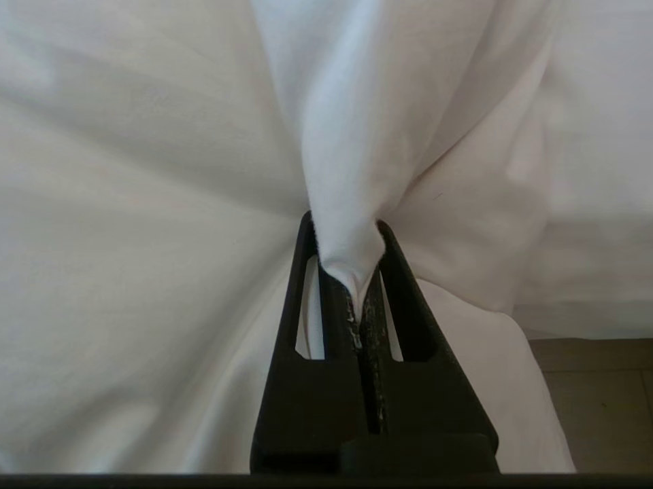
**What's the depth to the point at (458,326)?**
Approx. 137 millimeters.

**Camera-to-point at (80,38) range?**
Approx. 145 millimeters.

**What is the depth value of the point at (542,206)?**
Approx. 150 millimeters.

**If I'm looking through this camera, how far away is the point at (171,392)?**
Approx. 144 millimeters.

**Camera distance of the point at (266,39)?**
Approx. 140 millimeters.

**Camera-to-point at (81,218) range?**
Approx. 149 millimeters.

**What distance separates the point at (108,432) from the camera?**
Approx. 143 millimeters.

